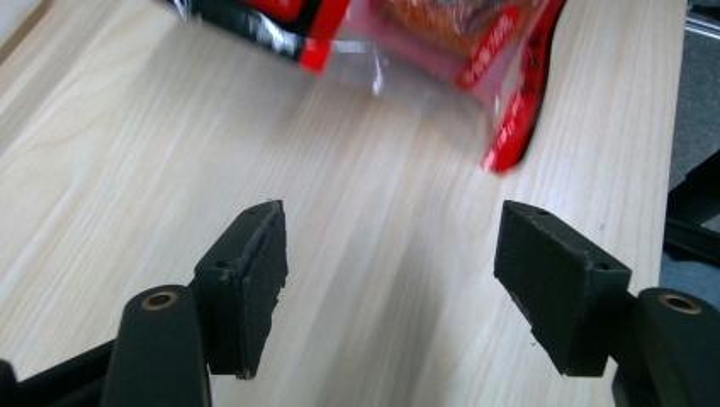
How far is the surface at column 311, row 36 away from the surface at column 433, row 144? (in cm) ~7 centimetres
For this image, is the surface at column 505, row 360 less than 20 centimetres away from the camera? Yes
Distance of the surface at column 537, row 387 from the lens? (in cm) ~13 centimetres
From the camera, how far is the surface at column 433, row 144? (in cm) ~15 centimetres
